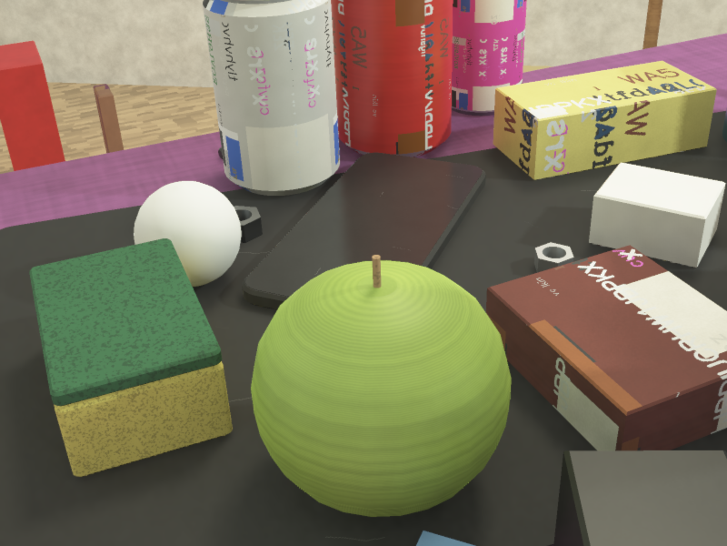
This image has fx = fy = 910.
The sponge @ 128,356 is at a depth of 313 mm.
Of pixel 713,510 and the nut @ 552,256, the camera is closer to pixel 713,510.
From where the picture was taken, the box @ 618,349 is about 326 mm away.
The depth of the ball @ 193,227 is 392 mm.
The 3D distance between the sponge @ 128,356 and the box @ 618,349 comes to 172 mm.
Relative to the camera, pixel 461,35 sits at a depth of 556 mm.
